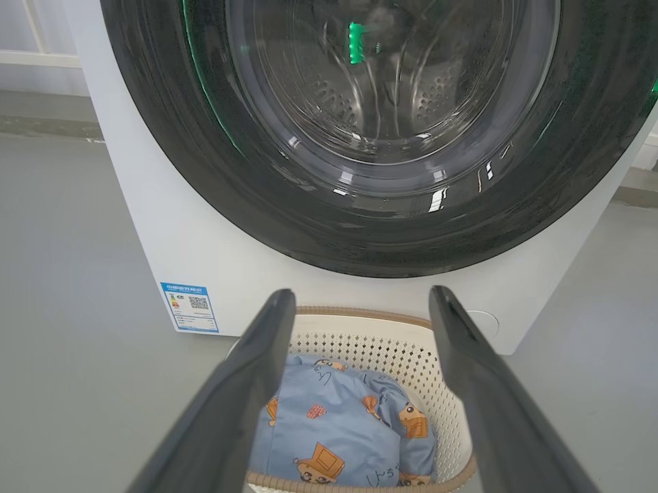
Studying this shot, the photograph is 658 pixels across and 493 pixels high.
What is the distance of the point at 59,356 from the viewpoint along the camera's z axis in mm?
566

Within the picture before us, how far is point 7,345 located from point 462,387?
0.749 meters

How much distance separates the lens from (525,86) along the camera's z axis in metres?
0.302

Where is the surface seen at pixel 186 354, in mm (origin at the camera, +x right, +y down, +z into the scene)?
(-226, 174, 574)

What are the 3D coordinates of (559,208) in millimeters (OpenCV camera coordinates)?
(238, -39, 322)

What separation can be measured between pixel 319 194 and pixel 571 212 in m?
0.305

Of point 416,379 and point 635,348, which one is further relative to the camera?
point 635,348

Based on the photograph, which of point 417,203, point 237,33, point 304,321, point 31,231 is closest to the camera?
point 237,33

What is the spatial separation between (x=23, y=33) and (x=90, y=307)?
1031mm

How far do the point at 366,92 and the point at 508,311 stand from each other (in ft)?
1.249

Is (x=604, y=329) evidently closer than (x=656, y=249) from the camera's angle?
Yes

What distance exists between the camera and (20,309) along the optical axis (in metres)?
0.636

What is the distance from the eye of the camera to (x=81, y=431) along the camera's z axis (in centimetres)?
47.9

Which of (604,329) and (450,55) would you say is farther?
(604,329)

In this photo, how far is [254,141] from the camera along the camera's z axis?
1.155ft

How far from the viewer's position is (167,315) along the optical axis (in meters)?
0.637

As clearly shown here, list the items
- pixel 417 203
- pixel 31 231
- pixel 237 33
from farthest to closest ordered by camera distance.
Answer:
1. pixel 31 231
2. pixel 417 203
3. pixel 237 33

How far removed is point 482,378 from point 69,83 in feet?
5.372

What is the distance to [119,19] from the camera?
0.283 m

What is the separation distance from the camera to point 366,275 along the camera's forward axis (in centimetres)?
42.1

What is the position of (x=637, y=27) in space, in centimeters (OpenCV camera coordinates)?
(23.9, -17.2, 22.2)

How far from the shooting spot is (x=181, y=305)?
1.790 feet

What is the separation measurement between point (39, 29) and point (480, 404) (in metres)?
1.535
